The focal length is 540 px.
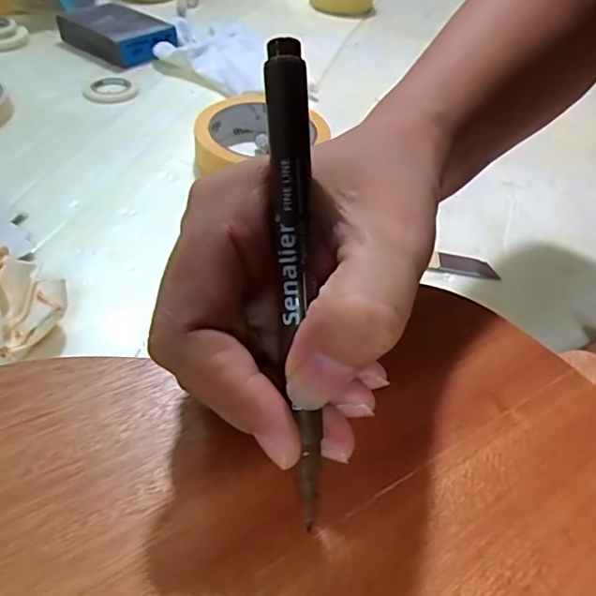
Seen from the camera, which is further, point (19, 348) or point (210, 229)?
point (19, 348)

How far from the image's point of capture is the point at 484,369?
19.9 cm

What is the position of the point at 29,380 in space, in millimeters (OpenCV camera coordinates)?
(-87, 27, 174)

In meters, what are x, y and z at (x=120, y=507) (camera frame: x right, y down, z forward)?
(-0.048, 0.056, 0.144)

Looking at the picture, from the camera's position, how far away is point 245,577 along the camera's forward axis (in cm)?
13.4

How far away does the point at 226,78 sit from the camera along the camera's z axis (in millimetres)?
485

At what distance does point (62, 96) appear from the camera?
462 millimetres

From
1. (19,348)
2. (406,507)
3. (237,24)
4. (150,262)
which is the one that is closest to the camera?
(406,507)

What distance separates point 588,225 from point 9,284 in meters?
0.38

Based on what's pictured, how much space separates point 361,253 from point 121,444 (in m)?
0.09

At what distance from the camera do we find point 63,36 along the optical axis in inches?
21.60

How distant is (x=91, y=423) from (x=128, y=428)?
1.2cm

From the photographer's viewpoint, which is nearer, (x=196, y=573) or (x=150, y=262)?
(x=196, y=573)

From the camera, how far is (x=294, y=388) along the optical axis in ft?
0.43

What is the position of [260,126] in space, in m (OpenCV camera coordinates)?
(-0.030, -0.142, 0.441)

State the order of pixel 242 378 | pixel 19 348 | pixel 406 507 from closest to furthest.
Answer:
pixel 242 378, pixel 406 507, pixel 19 348

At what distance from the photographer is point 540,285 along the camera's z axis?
0.34 metres

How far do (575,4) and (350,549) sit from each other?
0.836ft

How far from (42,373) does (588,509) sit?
17.6cm

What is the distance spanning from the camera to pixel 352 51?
0.58 meters

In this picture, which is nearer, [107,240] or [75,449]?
[75,449]

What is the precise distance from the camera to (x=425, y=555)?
143mm

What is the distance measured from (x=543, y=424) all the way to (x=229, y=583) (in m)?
0.12
